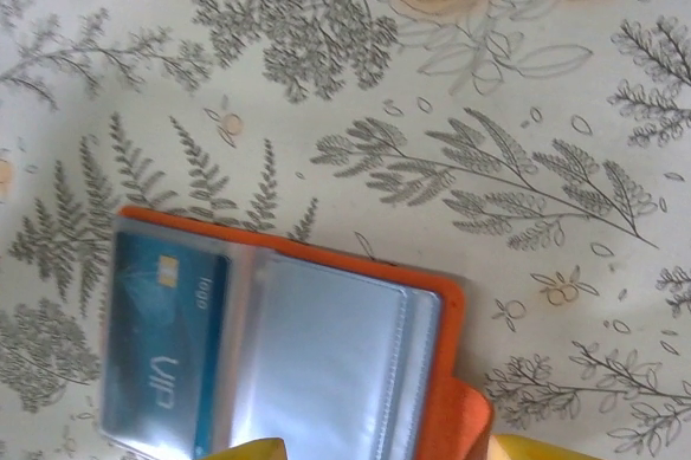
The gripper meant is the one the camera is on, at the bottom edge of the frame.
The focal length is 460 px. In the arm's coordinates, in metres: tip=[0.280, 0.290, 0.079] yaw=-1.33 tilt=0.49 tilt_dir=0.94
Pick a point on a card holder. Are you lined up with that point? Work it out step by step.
Card holder: at (432, 419)
Spot straight below the gripper: (441, 385)
Gap right in the image ≈ -0.004 m
Gap up in the image ≈ -0.011 m
Image right, in the arm's axes = (cos(yaw), sin(yaw)) = (cos(-1.33), sin(-1.33)) = (0.238, -0.971)
Image up, in the arm's axes = (-sin(yaw), cos(yaw)) = (0.971, 0.238)
Move = gap right × image right + gap up × image up = -0.004 × (0.238, -0.971) + (-0.011) × (0.971, 0.238) = (-0.012, 0.001) m
Goal = tip + move = (0.280, 0.290) + (-0.012, 0.001) = (0.268, 0.291) m
Length of the move = √((-0.012)² + 0.001²) = 0.012 m
Lined up (within 0.02 m)? 0.012 < 0.02, so yes
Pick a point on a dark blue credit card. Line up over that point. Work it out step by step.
Dark blue credit card: at (169, 284)
Spot straight below the gripper: (441, 385)
Gap right in the image ≈ -0.102 m
Gap up in the image ≈ 0.031 m
Image right, in the arm's axes = (cos(yaw), sin(yaw)) = (cos(-1.33), sin(-1.33)) = (0.238, -0.971)
Image up, in the arm's axes = (-sin(yaw), cos(yaw)) = (0.971, 0.238)
Move = gap right × image right + gap up × image up = -0.102 × (0.238, -0.971) + 0.031 × (0.971, 0.238) = (0.006, 0.106) m
Goal = tip + move = (0.280, 0.290) + (0.006, 0.106) = (0.286, 0.396) m
Length of the move = √(0.006² + 0.106²) = 0.106 m
Lined up to begin with (within 0.02 m)? 0.106 ≥ 0.02, so no
